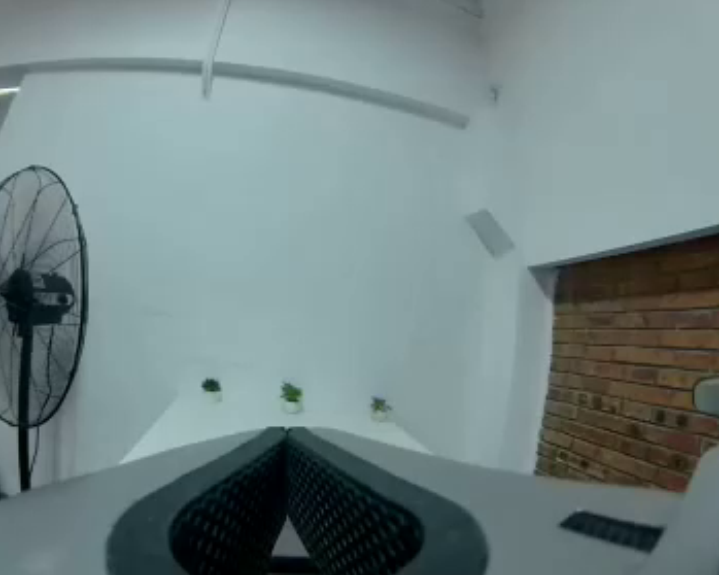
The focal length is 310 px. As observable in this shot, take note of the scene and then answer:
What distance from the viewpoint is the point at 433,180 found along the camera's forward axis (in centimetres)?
136.2

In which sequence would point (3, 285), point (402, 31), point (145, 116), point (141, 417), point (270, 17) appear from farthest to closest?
point (402, 31) > point (270, 17) > point (145, 116) > point (141, 417) > point (3, 285)

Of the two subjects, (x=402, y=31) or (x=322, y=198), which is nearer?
(x=322, y=198)

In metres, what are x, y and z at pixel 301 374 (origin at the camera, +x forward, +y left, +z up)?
(1.094, 0.200, -0.316)

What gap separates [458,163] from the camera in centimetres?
142.0

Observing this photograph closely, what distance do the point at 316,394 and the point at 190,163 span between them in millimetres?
1008

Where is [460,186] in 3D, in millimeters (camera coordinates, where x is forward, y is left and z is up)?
(1407, -470, 452)

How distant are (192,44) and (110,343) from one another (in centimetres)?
131.3

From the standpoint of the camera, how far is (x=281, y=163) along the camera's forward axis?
3.753 feet

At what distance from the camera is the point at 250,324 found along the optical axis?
105.0 centimetres

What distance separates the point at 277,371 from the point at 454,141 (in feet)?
4.271

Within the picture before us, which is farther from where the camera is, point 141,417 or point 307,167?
point 307,167

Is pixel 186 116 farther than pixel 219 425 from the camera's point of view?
Yes

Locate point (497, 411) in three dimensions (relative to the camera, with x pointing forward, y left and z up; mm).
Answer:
(1234, -574, -495)

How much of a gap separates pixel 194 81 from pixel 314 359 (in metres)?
1.272

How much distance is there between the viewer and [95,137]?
895 millimetres

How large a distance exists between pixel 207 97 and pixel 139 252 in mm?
718

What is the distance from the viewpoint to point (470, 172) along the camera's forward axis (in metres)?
1.391

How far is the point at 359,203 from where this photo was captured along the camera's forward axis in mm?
1233

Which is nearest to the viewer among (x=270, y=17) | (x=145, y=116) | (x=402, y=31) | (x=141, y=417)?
(x=141, y=417)

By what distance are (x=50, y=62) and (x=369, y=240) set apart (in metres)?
1.715

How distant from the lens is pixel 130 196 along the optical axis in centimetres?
93.7

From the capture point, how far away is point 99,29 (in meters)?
0.861
